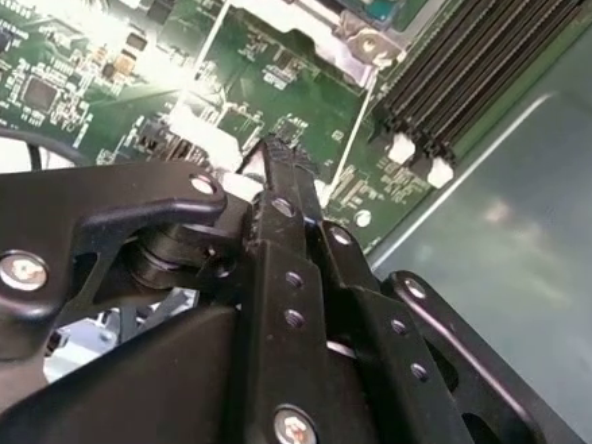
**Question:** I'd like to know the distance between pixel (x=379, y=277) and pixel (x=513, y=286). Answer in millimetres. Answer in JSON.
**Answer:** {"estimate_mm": 74}

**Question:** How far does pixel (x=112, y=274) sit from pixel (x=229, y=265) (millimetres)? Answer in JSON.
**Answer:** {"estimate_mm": 25}

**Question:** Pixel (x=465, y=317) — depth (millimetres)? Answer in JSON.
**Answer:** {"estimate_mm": 198}

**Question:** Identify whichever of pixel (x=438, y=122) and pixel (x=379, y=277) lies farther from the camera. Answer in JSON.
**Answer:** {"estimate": "pixel (x=379, y=277)"}

